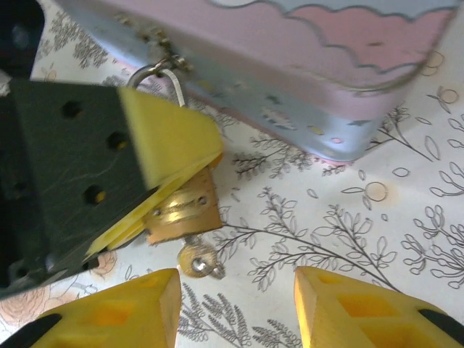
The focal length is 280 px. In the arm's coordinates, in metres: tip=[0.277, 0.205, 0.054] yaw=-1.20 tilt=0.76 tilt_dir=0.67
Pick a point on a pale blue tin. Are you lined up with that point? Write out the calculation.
Pale blue tin: pixel (304, 80)
Where the gripper would land, going straight down: (261, 273)
Gap right in the picture ~ 0.028 m
Gap up in the picture ~ 0.052 m
Picture right, in the arm's axes = (cos(yaw), sin(yaw)) = (cos(-1.20), sin(-1.20)) = (0.362, -0.932)
Picture up, in the arm's axes = (-sin(yaw), cos(yaw)) = (0.932, 0.362)
Move = gap right * picture right + gap up * picture up = 0.028 * (0.362, -0.932) + 0.052 * (0.932, 0.362) = (0.059, -0.007) m
Target = tip + move = (0.277, 0.205) + (0.059, -0.007) = (0.336, 0.198) m
Distance to move = sqrt(0.059**2 + (-0.007)**2) = 0.059 m
Lined up (within 0.02 m)? 0.059 >= 0.02, so no
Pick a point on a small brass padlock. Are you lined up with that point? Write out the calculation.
Small brass padlock: pixel (181, 210)
Where the gripper would land, going straight down: (261, 273)
Gap right in the picture ~ -0.021 m
Gap up in the picture ~ 0.025 m
Picture right, in the arm's axes = (cos(yaw), sin(yaw)) = (cos(-1.20), sin(-1.20)) = (0.362, -0.932)
Picture up, in the arm's axes = (-sin(yaw), cos(yaw)) = (0.932, 0.362)
Move = gap right * picture right + gap up * picture up = -0.021 * (0.362, -0.932) + 0.025 * (0.932, 0.362) = (0.016, 0.029) m
Target = tip + move = (0.277, 0.205) + (0.016, 0.029) = (0.293, 0.234) m
Distance to move = sqrt(0.016**2 + 0.029**2) = 0.033 m
Lined up (within 0.02 m)? 0.033 >= 0.02, so no
